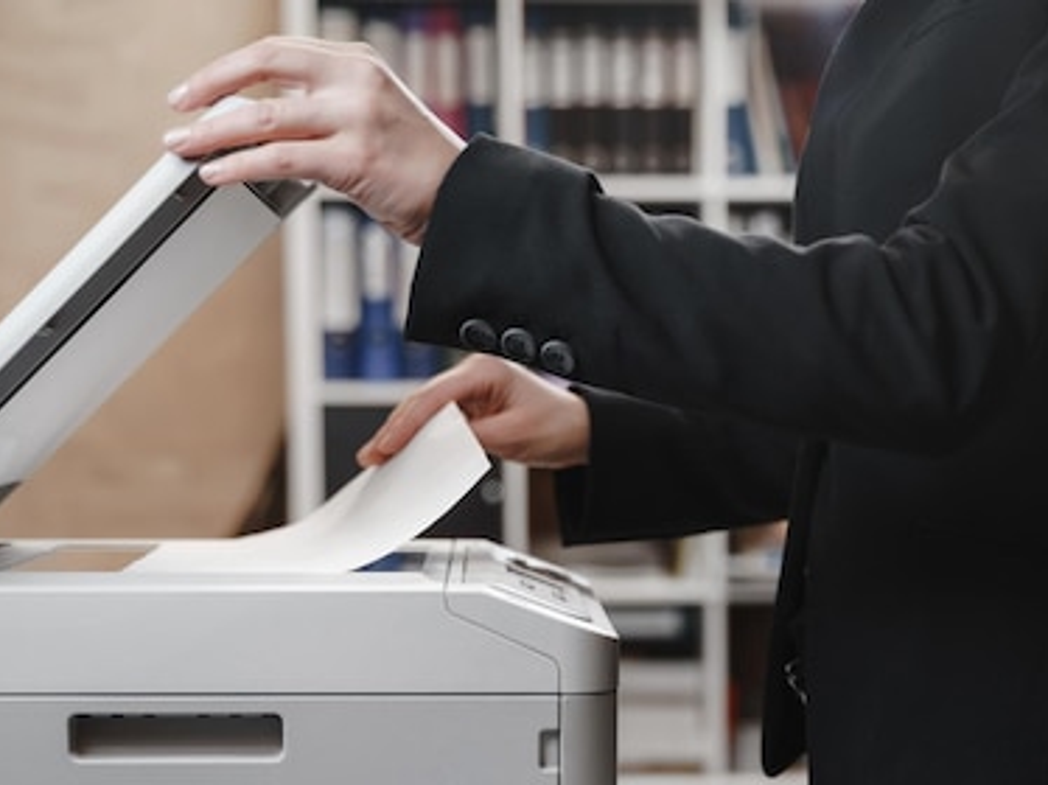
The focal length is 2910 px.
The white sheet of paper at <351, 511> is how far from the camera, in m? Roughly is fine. Roughly 1.64 metres
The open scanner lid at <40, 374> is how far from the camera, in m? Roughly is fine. Roughly 1.52 metres
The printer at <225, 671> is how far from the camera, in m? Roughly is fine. Roughly 1.46 metres
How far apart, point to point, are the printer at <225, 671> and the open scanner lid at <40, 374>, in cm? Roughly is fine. Roughly 19 centimetres
